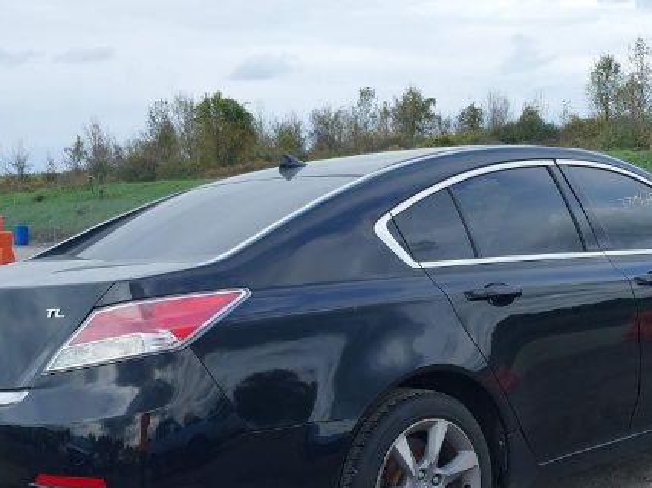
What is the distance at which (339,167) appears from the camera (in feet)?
14.1

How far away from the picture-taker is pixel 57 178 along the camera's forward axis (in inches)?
2471

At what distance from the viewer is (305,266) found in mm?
3483

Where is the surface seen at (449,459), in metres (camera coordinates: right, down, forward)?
(0.44, 0.76, 3.65)

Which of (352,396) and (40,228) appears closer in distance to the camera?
(352,396)

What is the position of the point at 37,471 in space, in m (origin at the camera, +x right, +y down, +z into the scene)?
(-0.86, 0.68, 3.13)

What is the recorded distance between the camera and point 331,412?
3.30m

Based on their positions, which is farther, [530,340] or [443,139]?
[443,139]

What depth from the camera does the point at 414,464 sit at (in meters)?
3.52

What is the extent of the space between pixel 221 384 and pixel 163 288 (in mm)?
349

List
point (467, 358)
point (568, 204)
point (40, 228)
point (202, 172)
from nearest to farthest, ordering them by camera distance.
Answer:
point (467, 358) → point (568, 204) → point (40, 228) → point (202, 172)

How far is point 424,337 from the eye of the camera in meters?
3.58

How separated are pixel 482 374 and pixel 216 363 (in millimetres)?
1068

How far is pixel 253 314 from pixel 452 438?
2.94ft

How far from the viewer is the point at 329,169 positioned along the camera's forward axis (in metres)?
4.32

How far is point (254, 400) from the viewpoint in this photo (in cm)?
319

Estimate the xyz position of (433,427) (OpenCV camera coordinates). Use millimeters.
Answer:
(372, 633, 3569)

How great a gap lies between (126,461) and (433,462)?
110cm

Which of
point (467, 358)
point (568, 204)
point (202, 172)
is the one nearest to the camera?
point (467, 358)

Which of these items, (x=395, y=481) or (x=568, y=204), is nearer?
(x=395, y=481)

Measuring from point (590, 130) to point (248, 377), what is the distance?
34914 mm

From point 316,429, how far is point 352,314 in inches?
16.1

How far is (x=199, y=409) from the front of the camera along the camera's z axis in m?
3.10
